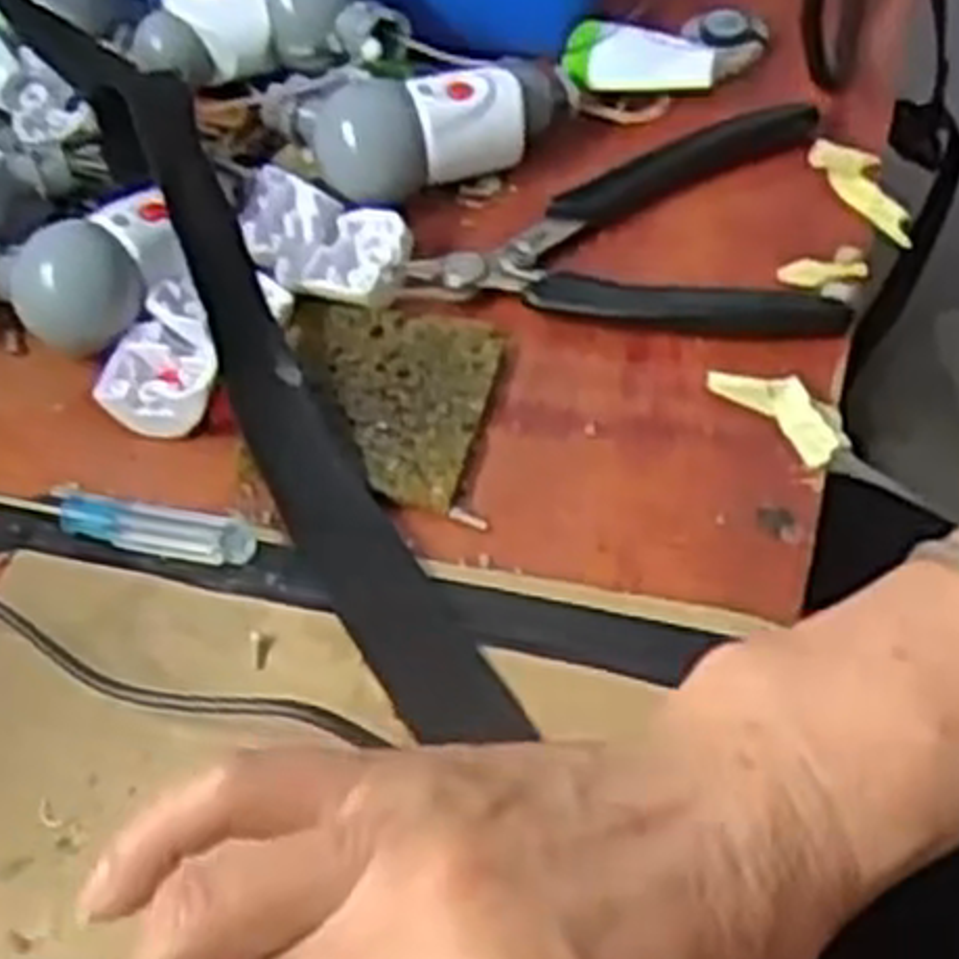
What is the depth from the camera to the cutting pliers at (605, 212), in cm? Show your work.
Edge pixels: (407, 274), (856, 294)
True size parallel to the image plane ≈ 12.4 cm
Size in pixels = √((856 − 407)² + (294 − 274)²) = 449 px
Focal length ≈ 1610 px
Distance from the camera = focal length × true size / size in pixels = 1610 × 12.4 / 449 = 44.5 cm
